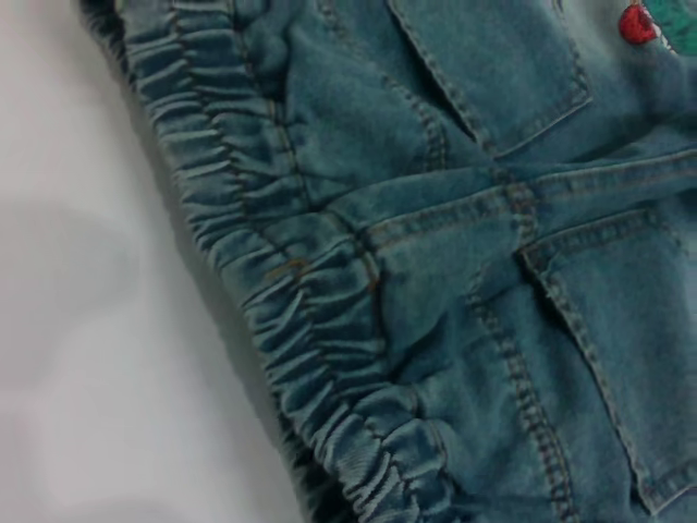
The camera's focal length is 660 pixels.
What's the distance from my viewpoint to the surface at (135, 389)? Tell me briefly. Maybe 21.8 centimetres.
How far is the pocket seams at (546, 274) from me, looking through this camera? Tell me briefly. The pocket seams at (546, 274) sits about 30.8 centimetres away.
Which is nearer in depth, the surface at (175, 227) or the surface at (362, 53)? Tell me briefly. The surface at (175, 227) is closest.
